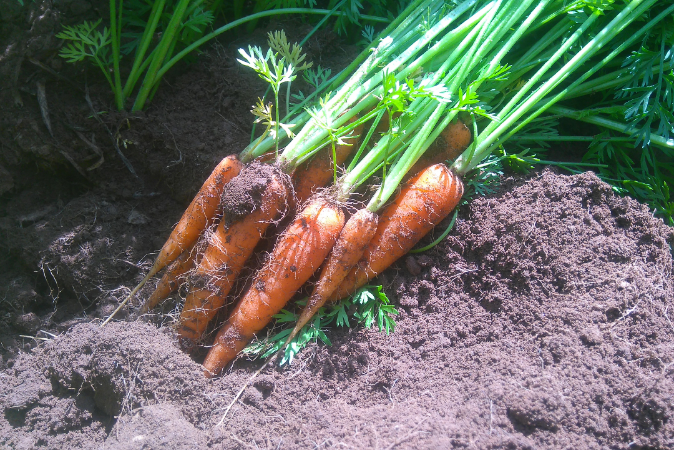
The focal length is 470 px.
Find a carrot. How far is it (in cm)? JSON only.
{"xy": [278, 280], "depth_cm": 33.7}
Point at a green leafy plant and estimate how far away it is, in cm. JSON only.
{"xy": [326, 317], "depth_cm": 34.4}
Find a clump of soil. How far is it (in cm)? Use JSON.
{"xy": [245, 191], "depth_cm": 32.2}
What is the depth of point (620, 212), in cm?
33.1
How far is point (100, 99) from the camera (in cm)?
37.5
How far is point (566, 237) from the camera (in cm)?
31.7
